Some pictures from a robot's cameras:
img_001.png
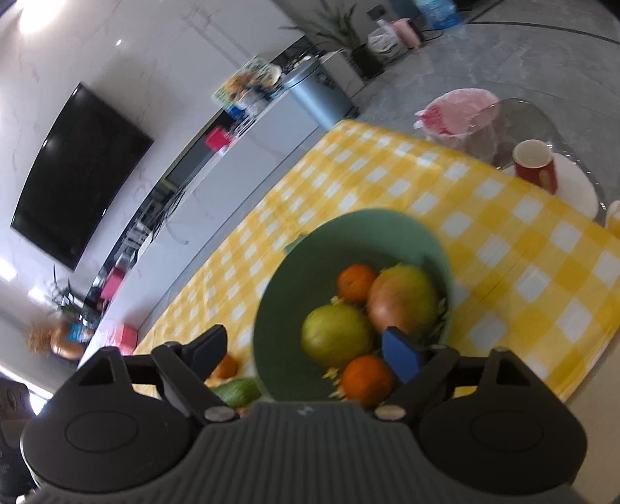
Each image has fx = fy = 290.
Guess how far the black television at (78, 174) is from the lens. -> 1408 millimeters.
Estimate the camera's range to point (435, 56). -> 1309 millimeters.
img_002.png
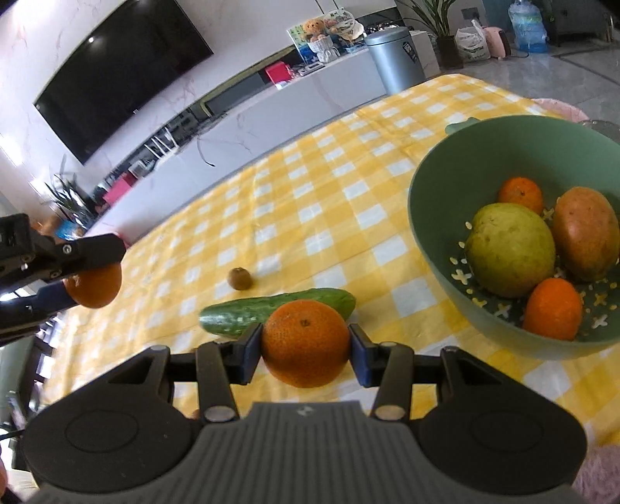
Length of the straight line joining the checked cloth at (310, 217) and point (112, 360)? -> 371 millimeters.
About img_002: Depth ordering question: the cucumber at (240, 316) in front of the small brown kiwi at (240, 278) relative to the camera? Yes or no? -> Yes.
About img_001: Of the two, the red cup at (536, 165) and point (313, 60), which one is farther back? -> Point (313, 60).
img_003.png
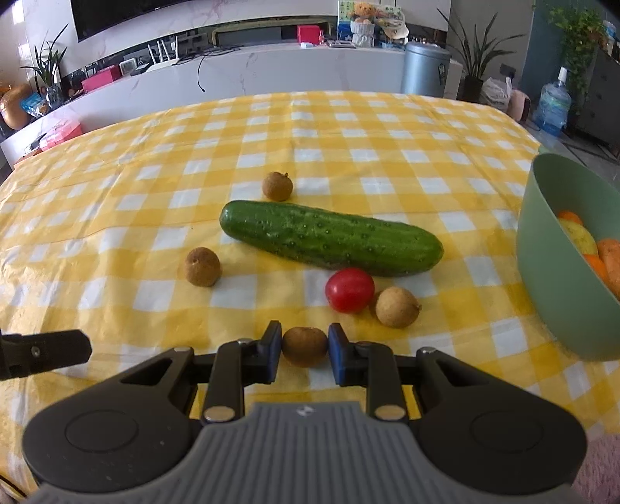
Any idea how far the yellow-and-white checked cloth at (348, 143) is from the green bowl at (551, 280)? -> 259 millimeters.
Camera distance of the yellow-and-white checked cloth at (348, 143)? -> 319 millimeters.
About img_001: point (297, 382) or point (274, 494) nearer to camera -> Point (274, 494).
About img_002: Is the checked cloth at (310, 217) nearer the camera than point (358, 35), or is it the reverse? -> The checked cloth at (310, 217).
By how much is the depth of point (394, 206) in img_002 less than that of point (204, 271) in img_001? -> 349 millimeters.
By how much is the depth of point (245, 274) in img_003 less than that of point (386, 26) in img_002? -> 1107 millimeters.
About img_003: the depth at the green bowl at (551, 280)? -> 137 millimeters.
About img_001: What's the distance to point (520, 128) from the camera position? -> 449 millimeters.
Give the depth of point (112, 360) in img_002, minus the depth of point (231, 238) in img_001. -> -270 millimeters.
